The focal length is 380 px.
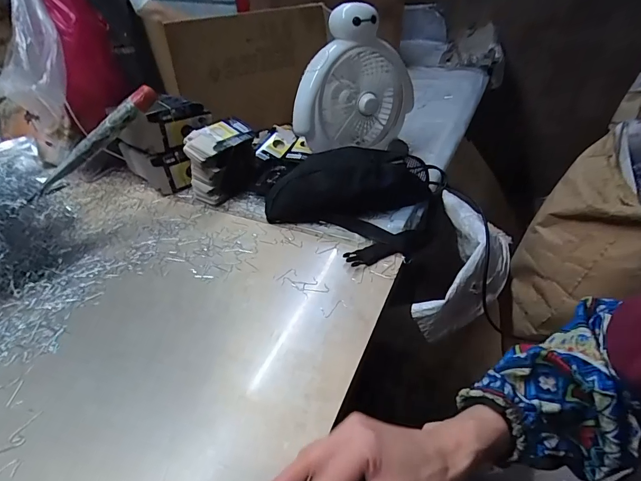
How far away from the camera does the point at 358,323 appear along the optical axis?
1.524 feet

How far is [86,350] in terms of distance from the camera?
44.3 cm

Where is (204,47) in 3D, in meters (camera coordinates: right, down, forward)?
(-0.223, -0.371, 0.729)

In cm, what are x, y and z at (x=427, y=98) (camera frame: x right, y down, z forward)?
(31.2, -41.5, 110.8)

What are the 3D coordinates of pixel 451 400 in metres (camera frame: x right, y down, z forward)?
(0.227, 0.277, 0.656)

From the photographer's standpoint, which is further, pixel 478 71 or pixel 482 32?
pixel 482 32

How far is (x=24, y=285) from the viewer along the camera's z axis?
521 mm

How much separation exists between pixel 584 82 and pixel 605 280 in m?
0.940

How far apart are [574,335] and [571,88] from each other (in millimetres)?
1418

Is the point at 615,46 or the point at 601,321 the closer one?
the point at 601,321

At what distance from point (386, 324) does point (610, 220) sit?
58.0 centimetres

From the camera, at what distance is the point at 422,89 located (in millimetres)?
1156

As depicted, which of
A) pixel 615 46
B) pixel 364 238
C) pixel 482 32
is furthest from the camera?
pixel 482 32

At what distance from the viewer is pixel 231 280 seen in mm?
524

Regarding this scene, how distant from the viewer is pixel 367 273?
1.761 ft

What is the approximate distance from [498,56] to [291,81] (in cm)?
80.0

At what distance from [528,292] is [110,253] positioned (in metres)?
0.983

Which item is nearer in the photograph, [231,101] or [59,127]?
[59,127]

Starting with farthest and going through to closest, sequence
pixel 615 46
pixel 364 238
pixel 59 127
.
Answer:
pixel 615 46 → pixel 59 127 → pixel 364 238

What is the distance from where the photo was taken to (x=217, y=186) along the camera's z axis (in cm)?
65.3

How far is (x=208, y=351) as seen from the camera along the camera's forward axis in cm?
43.8

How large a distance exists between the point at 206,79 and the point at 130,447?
2.299 feet

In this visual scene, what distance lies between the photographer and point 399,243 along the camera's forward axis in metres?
0.569
